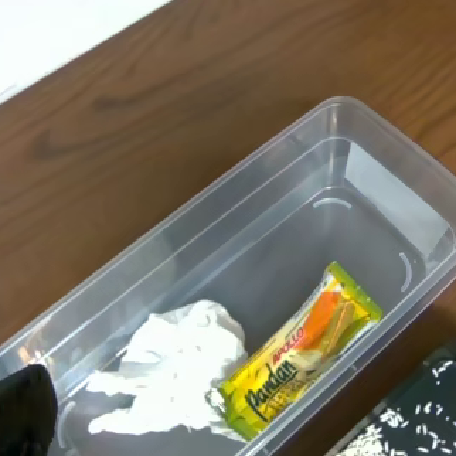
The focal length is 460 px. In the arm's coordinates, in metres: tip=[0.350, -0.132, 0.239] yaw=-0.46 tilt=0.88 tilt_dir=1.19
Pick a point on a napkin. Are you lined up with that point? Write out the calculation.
Napkin: pixel (170, 358)
Going straight down, the gripper lands at: (307, 441)
Error right in the picture ≈ -0.093 m
Error up in the picture ≈ 0.051 m
Picture right, in the arm's axes = (cos(yaw), sin(yaw)) = (cos(-0.46), sin(-0.46)) = (0.896, -0.444)
Picture up, in the arm's axes = (-sin(yaw), cos(yaw)) = (0.444, 0.896)
Move = error right × picture right + error up × picture up = -0.093 × (0.896, -0.444) + 0.051 × (0.444, 0.896) = (-0.061, 0.087) m
Goal = tip + move = (0.350, -0.132) + (-0.061, 0.087) = (0.289, -0.045) m
Distance to move = √((-0.061)² + 0.087²) = 0.106 m
Lined up (within 0.02 m)? 0.106 ≥ 0.02, so no
